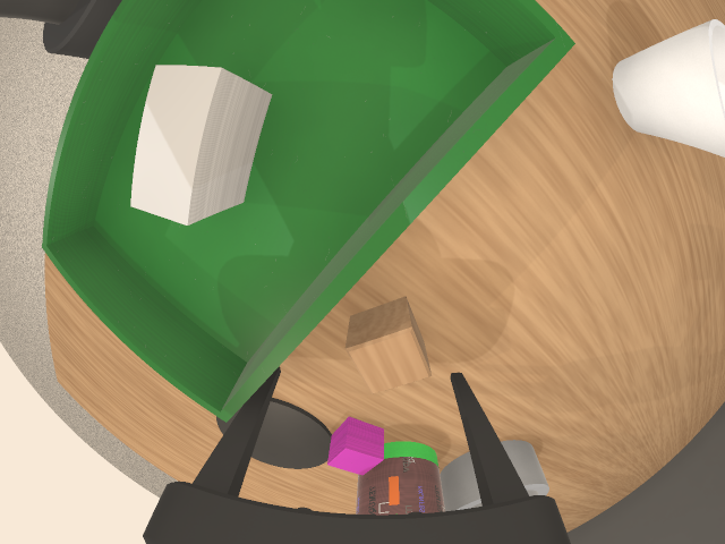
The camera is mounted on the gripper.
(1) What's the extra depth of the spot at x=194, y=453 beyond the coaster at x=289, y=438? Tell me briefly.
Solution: The spot at x=194, y=453 sits 3.9 cm further back.
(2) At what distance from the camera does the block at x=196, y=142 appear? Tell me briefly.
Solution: Looks like 7.4 cm.
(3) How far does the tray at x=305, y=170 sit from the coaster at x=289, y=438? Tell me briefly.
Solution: Approximately 19.4 cm.
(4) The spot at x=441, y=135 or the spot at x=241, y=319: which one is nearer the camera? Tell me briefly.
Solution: The spot at x=441, y=135 is closest.
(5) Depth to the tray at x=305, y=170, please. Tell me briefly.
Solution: 12.3 cm or so.
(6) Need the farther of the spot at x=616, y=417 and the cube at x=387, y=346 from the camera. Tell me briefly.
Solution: It would be the spot at x=616, y=417.
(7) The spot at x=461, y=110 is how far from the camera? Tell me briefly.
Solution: About 10.9 cm.
